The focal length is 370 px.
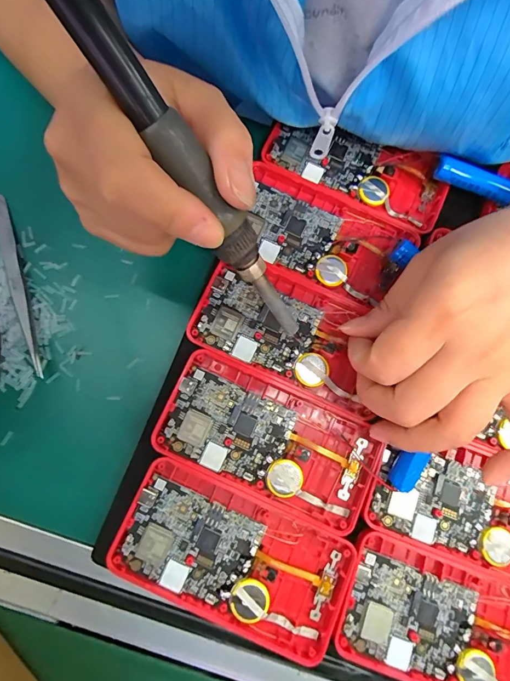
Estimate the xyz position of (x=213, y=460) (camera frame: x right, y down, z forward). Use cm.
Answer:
(-2.3, 6.7, 20.4)

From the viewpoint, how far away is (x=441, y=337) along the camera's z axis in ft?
0.52

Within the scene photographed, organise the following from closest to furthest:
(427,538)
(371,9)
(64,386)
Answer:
(371,9) → (427,538) → (64,386)

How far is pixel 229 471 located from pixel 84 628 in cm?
11.8

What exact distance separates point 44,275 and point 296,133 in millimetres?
191

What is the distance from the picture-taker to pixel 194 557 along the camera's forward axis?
0.636ft

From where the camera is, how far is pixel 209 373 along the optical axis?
0.699ft

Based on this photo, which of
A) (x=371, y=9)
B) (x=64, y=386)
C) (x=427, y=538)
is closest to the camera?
(x=371, y=9)

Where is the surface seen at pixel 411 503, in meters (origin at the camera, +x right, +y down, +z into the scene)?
(0.088, 0.091, 0.206)

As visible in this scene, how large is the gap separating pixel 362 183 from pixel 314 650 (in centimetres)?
26.9

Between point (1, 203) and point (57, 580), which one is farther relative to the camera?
point (1, 203)

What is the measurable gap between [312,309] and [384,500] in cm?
11.7

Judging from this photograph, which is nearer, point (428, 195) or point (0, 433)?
point (0, 433)

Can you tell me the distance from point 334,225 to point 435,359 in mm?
113

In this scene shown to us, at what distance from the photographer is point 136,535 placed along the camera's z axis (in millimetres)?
195

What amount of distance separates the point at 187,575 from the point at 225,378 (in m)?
0.10

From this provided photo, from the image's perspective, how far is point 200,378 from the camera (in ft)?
0.70

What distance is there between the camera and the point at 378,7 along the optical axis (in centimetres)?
16.7

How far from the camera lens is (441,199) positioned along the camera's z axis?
9.48 inches

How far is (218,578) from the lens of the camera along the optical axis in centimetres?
19.3

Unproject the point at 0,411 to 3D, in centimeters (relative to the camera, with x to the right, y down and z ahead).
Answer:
(-15.3, 4.3, 22.0)

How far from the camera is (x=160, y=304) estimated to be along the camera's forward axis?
23.6cm
